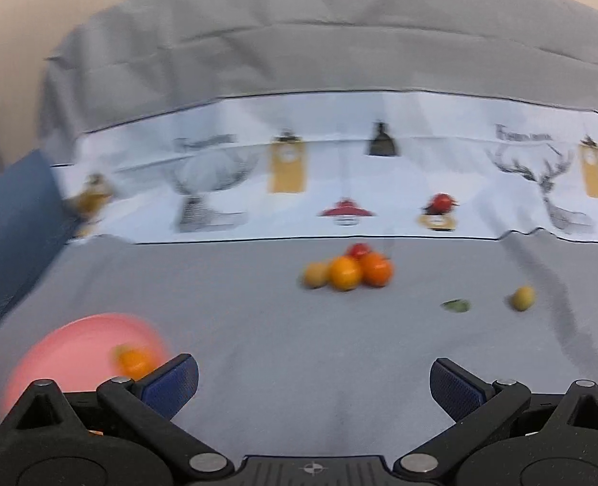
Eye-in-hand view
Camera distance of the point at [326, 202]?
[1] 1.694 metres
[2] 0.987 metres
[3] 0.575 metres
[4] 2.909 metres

3

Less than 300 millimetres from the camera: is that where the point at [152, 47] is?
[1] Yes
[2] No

2

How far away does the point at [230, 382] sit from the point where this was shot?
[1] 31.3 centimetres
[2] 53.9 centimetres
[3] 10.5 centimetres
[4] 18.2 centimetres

1

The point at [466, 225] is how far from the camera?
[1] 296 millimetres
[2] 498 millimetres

2

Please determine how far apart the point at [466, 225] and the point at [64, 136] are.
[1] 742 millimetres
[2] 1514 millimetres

1

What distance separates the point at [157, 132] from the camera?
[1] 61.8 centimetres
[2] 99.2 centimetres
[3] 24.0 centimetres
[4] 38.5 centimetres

1

